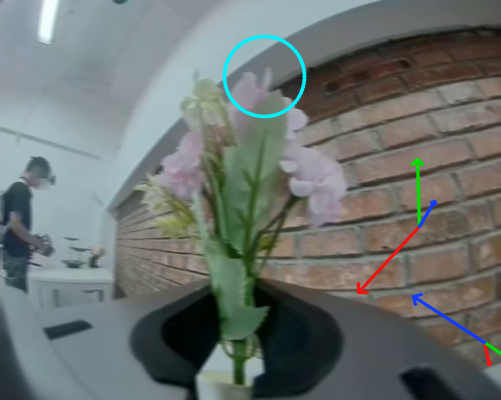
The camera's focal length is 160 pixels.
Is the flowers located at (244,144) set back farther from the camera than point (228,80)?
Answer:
no
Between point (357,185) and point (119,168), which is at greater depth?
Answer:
point (119,168)
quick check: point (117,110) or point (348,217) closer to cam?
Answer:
point (348,217)
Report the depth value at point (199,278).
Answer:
453 mm
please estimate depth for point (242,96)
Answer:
87 mm
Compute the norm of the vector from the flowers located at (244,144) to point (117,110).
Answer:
3125 mm
